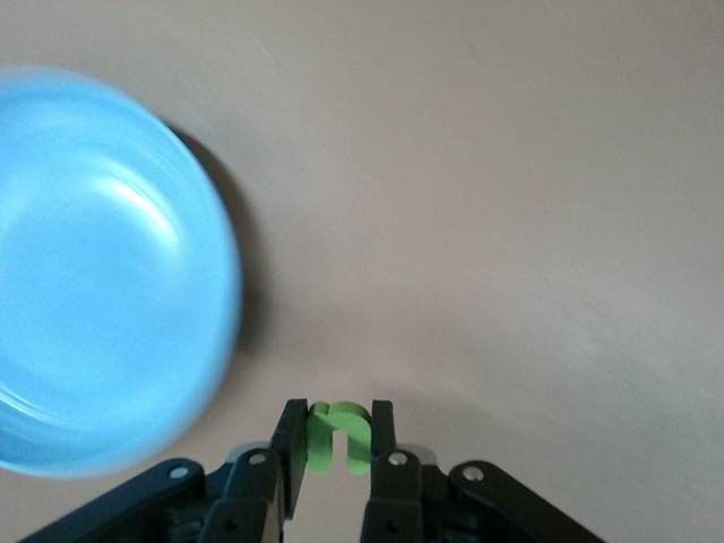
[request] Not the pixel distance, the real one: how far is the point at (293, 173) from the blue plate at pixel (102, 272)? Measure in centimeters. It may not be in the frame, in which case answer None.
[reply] 11.5
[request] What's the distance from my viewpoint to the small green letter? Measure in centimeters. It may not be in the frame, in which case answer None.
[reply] 15.0
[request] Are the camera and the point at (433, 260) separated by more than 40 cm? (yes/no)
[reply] No
